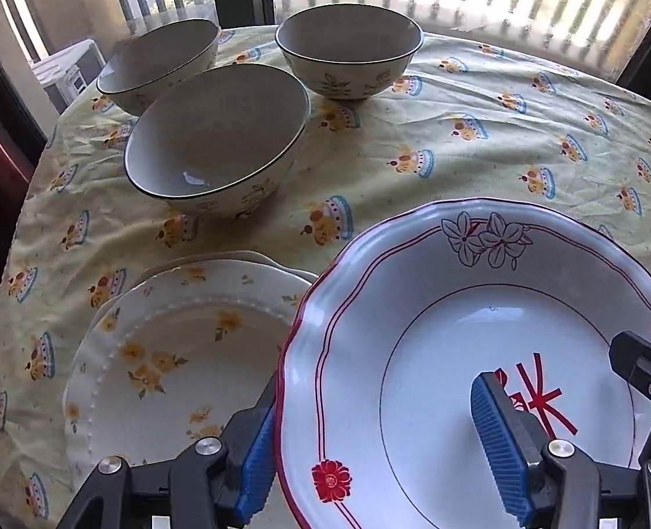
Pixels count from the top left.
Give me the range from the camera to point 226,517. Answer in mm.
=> 64 mm.
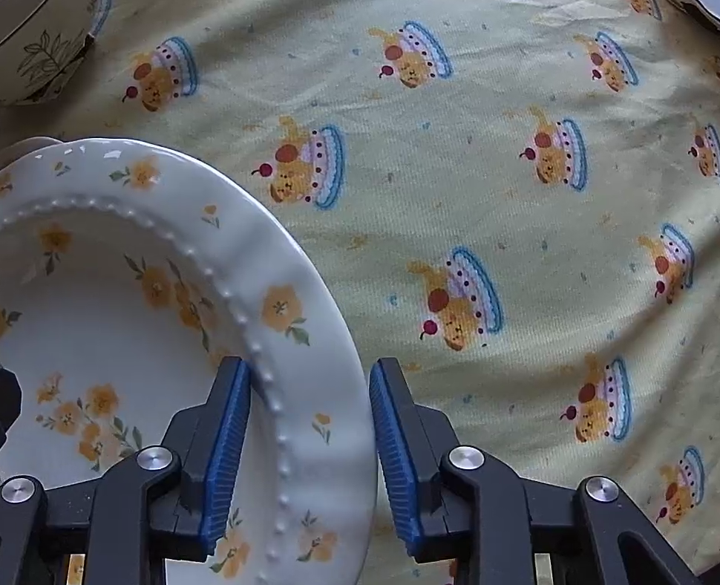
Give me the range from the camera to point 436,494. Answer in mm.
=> 76 mm.
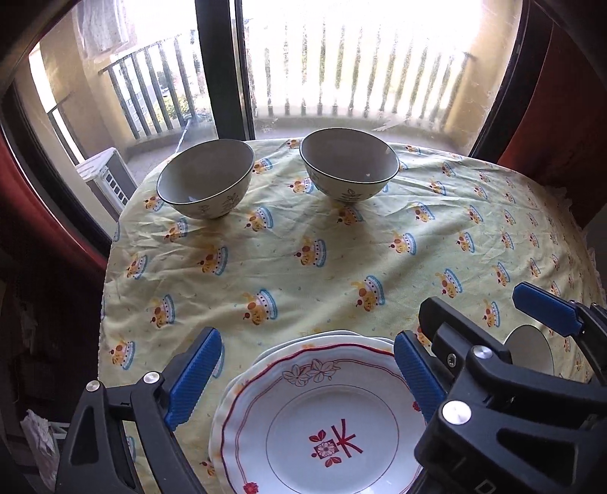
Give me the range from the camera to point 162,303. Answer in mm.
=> 231 mm.
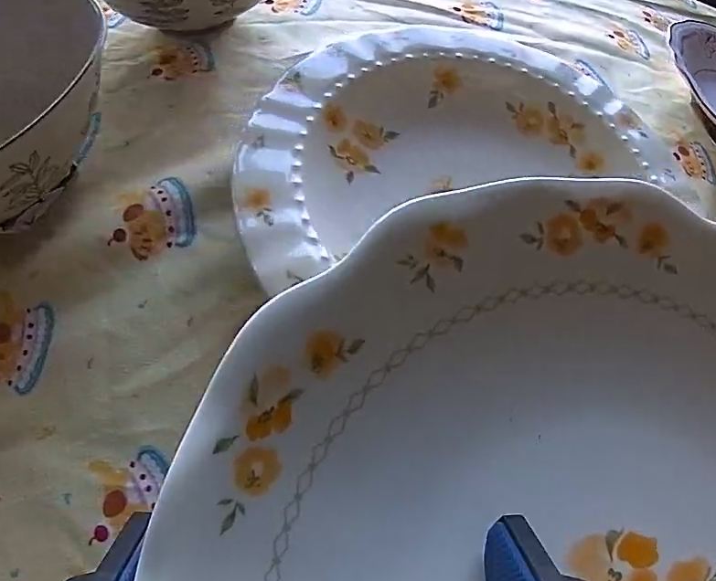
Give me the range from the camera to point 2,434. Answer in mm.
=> 171 mm.
